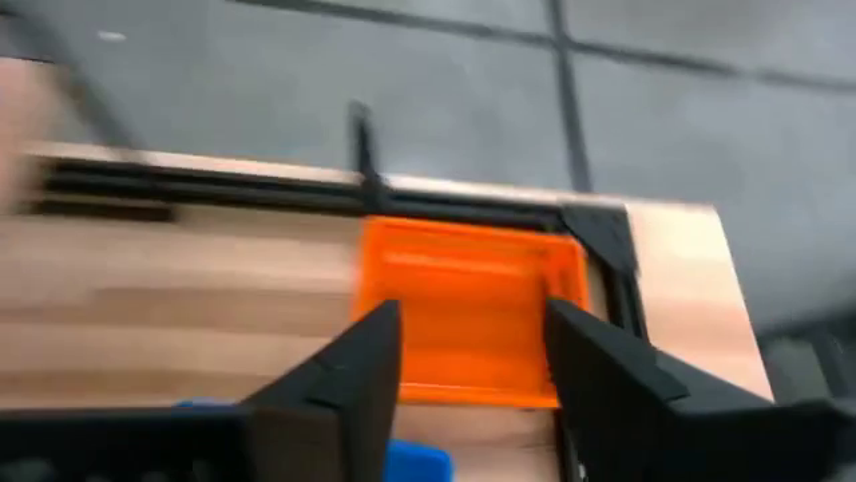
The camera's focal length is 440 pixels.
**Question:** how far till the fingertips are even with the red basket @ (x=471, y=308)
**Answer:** 193 millimetres in the pointing direction.

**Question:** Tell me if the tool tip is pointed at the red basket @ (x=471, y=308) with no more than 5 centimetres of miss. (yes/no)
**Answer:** No

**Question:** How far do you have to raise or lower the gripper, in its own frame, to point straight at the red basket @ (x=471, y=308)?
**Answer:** It's 107 millimetres down in the gripper's frame.

